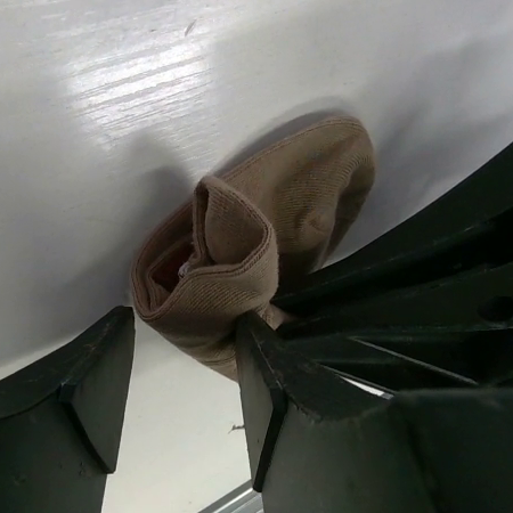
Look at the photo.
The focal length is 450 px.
Could you work out how far sideways the hand has to go to line up with the tan sock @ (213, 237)?
10 millimetres to the right

How much more must the gripper move forward for its fingers to be level with the tan sock?
6 millimetres

